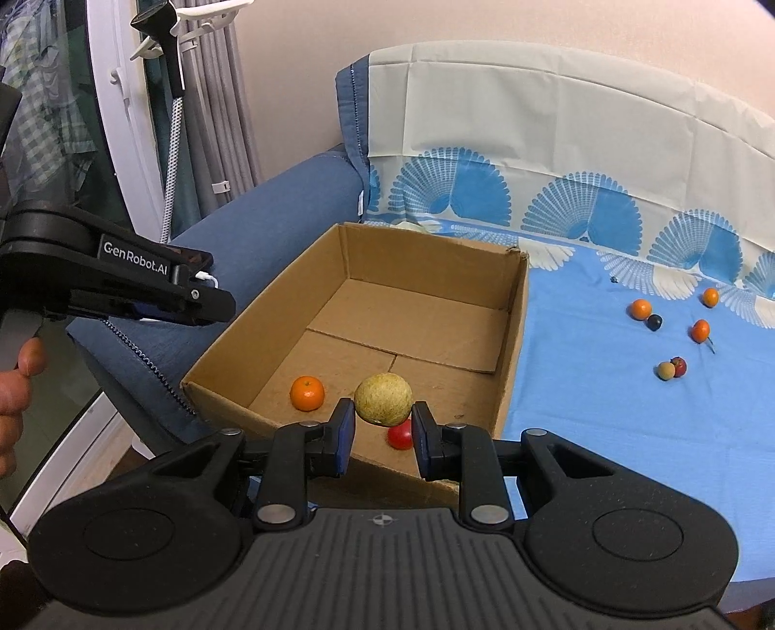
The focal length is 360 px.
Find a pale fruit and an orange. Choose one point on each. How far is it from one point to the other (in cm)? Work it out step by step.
Pale fruit: at (383, 397), depth ≈ 13.4 cm
Orange: at (308, 394), depth ≈ 37.7 cm
Gap across the image ≈ 9.4 cm
Depth gap = 37.7 - 13.4 = 24.3 cm
Straight-line distance = √(gap across the image² + depth gap²) = √(9.4² + 24.3²) = 26.1 cm
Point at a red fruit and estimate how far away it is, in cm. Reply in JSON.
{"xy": [399, 436], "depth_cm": 34.0}
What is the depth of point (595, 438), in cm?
35.8
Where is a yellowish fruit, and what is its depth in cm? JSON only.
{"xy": [666, 370], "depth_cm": 39.9}
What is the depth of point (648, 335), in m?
0.47
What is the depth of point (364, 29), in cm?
70.0
